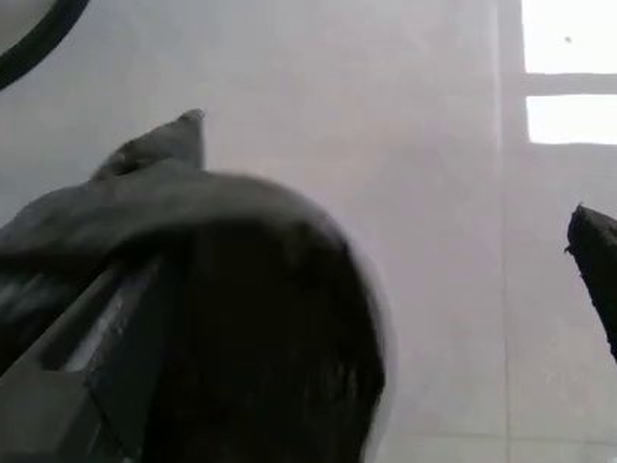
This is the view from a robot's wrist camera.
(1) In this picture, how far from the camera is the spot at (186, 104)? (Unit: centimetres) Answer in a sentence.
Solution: In this image, the depth of the spot at (186, 104) is roughly 68.1cm.
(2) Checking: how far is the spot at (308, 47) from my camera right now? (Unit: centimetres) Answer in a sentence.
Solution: The z-distance from the camera to the spot at (308, 47) is 68.1cm.
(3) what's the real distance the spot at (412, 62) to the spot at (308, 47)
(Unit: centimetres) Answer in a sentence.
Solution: Between the spot at (412, 62) and the spot at (308, 47), the distance is 14.4cm.
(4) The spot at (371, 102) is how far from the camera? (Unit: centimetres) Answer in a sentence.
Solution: In camera coordinates, the spot at (371, 102) has a depth of 64.4cm.
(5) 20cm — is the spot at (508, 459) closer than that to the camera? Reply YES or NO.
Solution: NO
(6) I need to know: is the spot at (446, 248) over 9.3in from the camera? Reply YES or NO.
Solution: YES
